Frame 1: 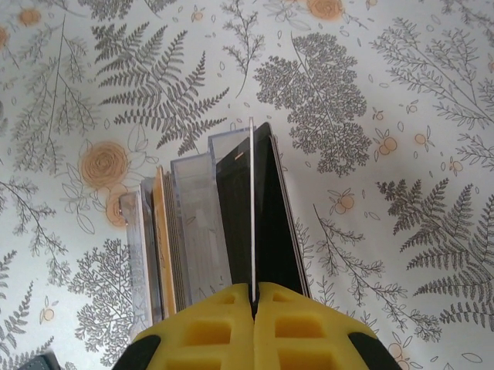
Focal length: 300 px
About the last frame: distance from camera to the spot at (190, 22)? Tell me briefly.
It's about 27.4cm away.
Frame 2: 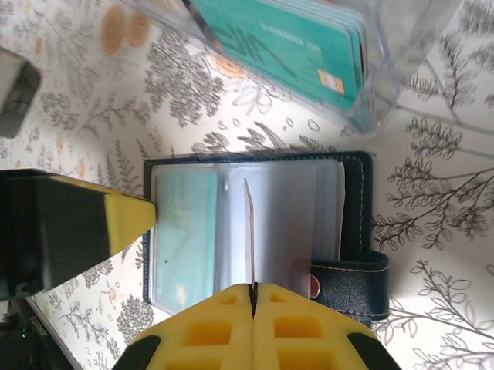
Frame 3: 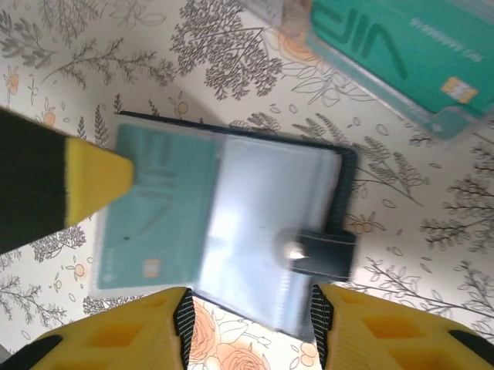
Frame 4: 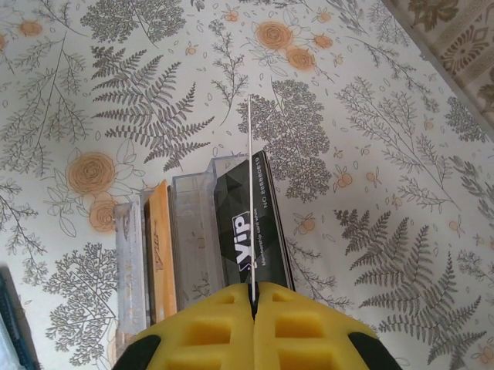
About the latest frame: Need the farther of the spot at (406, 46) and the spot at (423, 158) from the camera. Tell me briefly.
The spot at (406, 46) is farther.
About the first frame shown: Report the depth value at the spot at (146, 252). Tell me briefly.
Roughly 17.0cm from the viewpoint.
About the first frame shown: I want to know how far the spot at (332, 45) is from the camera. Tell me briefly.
The depth is 26.2cm.
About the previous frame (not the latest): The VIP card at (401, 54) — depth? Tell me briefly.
Roughly 11.6cm.
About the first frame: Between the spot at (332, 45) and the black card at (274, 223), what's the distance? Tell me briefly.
20.9cm
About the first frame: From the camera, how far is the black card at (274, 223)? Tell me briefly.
About 11.8cm.
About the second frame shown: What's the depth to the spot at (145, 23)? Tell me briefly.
I'd estimate 22.1cm.
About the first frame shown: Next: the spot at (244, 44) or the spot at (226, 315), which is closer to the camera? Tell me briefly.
Looks like the spot at (226, 315).
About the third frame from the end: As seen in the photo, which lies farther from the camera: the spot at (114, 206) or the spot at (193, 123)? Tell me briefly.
the spot at (193, 123)
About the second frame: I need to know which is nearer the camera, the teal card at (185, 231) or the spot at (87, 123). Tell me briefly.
Closer: the teal card at (185, 231)
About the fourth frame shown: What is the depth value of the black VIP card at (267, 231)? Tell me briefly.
I'd say 14.7cm.
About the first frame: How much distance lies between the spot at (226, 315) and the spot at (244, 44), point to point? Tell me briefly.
Roughly 24.9cm.
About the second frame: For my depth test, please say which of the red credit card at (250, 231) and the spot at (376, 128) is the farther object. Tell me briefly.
The red credit card at (250, 231) is further away.
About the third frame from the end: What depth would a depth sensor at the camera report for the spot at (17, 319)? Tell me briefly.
Its depth is about 38.7cm.
